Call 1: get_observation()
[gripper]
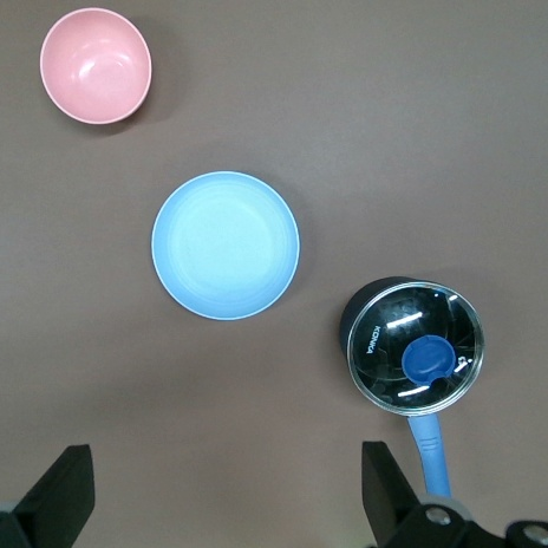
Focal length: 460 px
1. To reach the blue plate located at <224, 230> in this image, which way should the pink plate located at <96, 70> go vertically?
down
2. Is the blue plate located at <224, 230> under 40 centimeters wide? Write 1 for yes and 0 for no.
1
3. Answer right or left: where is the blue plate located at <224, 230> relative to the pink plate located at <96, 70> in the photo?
right
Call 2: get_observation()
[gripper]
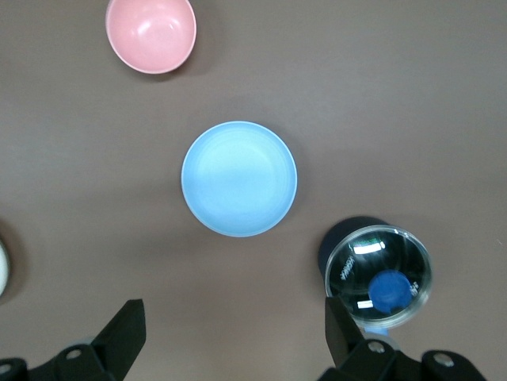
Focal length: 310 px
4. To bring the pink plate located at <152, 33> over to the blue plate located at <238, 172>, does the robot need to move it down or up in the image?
down
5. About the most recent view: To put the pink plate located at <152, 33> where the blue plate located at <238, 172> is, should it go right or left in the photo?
right
